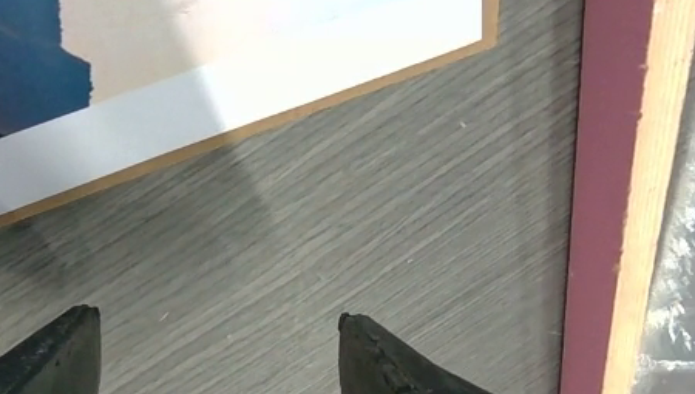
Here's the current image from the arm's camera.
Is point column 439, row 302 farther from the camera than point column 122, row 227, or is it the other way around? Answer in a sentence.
It's point column 439, row 302.
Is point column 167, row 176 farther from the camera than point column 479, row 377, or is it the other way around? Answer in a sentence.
It's point column 479, row 377.
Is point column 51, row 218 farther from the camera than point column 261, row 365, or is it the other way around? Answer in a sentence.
It's point column 261, row 365.
